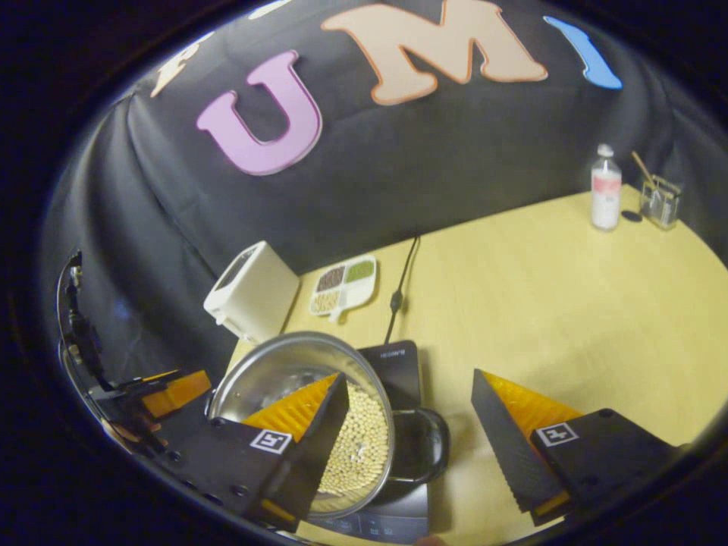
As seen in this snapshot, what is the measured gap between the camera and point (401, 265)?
50.3 centimetres

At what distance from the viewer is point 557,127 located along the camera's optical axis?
28.6cm

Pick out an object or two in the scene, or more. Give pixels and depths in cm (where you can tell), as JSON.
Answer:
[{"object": "yellow table", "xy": [564, 303], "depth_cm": 25.8}, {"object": "pot", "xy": [276, 371], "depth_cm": 30.3}, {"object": "bottle", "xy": [606, 189]}]

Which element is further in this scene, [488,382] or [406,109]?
[406,109]

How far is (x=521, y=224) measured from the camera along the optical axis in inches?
16.84

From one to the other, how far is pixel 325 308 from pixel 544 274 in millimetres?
407

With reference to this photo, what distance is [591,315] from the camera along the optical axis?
0.716ft

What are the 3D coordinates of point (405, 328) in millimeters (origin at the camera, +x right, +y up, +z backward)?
(64, -101, -375)

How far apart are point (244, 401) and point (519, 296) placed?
1.481ft

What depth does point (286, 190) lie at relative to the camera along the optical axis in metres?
0.45

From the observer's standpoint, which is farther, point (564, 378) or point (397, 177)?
point (397, 177)

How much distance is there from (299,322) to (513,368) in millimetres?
416

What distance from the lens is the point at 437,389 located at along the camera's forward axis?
0.27 meters

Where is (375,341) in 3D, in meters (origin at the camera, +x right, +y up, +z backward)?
(0.017, -0.128, -0.385)

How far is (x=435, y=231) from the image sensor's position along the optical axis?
1.731 feet

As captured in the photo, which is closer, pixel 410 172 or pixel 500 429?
pixel 500 429

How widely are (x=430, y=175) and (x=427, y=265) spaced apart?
0.20 m

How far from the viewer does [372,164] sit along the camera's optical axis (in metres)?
0.42
